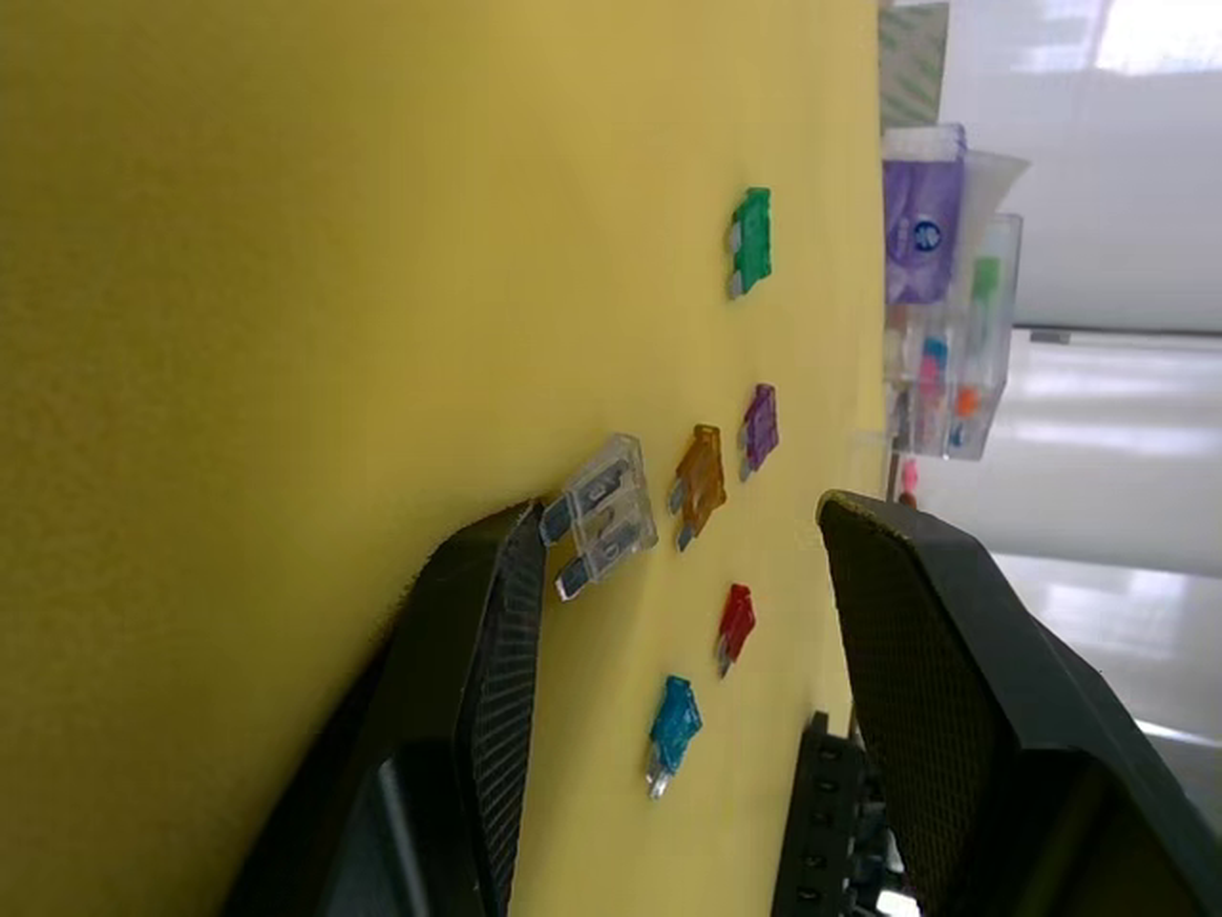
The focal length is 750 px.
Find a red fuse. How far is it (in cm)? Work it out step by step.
Location: (739, 612)
Edge pixels: (722, 677), (748, 587)
Size in pixels = sqrt((748 - 722)^2 + (677 - 587)^2) = 94 px
Real size ≈ 2.2 cm
Distance = focal length * real size / size in pixels = 750 * 2.2 / 94 = 17.6 cm
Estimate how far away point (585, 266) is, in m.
0.092
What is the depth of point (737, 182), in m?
0.147
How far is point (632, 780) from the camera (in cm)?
12.4
